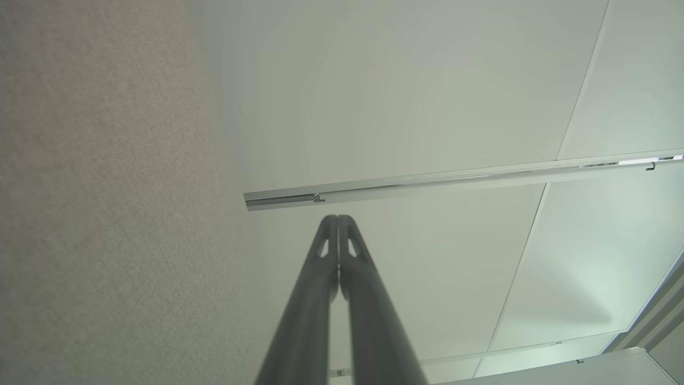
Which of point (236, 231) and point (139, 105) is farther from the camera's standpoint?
point (236, 231)

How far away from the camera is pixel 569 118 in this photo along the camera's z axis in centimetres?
53.9

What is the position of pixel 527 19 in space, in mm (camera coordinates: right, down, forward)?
(329, -327, 449)

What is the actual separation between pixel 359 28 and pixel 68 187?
478mm

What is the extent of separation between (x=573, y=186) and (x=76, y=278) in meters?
0.88

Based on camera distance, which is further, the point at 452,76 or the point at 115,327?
the point at 452,76

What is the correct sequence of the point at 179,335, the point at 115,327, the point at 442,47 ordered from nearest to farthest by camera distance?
the point at 115,327 < the point at 179,335 < the point at 442,47

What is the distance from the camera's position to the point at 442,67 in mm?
486

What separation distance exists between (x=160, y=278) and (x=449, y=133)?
532 mm

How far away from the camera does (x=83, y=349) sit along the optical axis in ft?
0.47

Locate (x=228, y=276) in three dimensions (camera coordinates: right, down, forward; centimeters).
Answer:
(-14.8, 9.6, 33.7)

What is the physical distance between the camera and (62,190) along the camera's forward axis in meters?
0.14

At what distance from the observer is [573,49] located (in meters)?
0.47

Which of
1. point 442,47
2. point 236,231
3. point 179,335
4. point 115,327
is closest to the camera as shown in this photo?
point 115,327

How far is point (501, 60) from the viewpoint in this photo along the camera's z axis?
475mm

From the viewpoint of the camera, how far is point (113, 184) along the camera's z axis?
173 millimetres

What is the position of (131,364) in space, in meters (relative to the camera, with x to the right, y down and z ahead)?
(-0.148, 0.114, 0.174)

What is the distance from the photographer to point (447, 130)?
53.2cm

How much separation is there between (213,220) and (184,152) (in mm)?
88

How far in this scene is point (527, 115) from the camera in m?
0.53

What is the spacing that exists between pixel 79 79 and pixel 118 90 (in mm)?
31

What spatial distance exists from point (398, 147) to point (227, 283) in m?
0.41

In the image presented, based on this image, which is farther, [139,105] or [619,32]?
[619,32]
